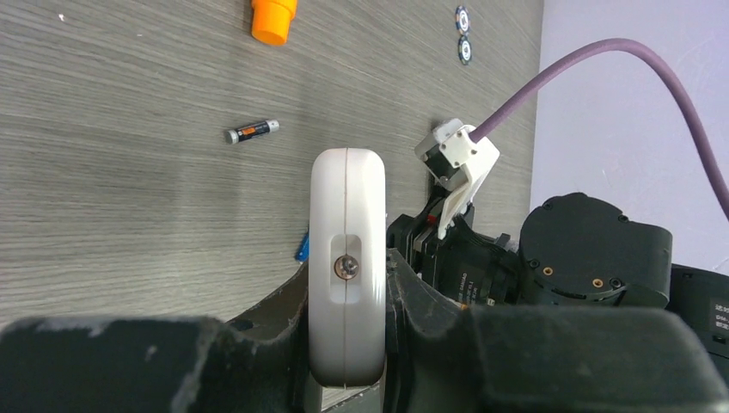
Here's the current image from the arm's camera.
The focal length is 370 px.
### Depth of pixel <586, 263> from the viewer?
0.182 meters.

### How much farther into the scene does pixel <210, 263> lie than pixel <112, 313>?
0.045 meters.

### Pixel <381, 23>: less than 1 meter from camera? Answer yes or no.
Yes.

